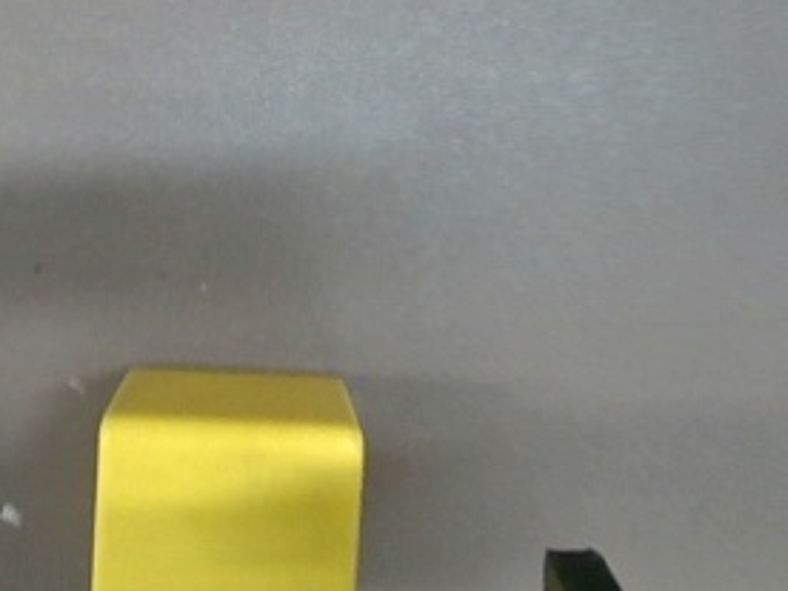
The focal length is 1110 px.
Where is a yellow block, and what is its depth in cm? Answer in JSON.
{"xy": [232, 469], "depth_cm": 20.9}
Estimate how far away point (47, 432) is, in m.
0.249
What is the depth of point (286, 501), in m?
0.209
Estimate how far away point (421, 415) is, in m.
0.251
